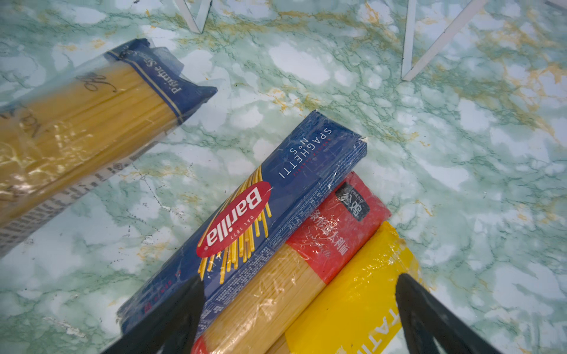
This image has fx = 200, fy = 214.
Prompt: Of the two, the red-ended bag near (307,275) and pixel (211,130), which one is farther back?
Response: Pixel (211,130) sits farther back.

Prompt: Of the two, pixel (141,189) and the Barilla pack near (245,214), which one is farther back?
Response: Pixel (141,189) sits farther back.

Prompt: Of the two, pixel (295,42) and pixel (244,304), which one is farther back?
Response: Pixel (295,42) sits farther back.

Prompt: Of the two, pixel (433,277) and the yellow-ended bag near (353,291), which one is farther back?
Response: Pixel (433,277) sits farther back.

